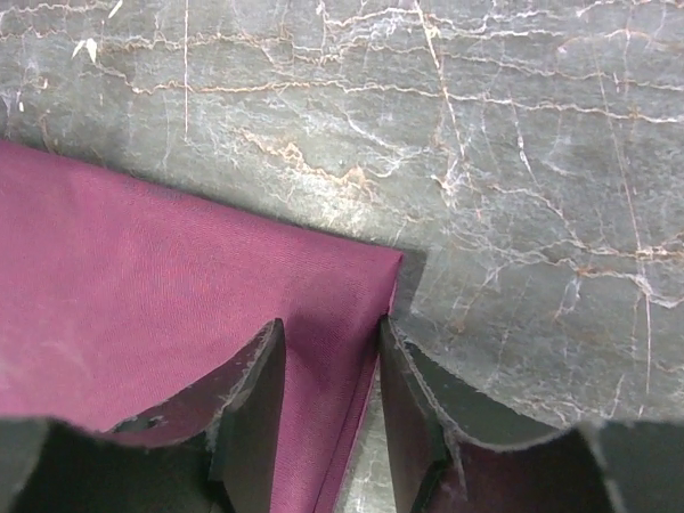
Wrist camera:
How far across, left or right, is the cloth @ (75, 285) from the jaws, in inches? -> 3.9 in to the left
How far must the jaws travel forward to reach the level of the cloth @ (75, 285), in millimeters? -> around 36 mm
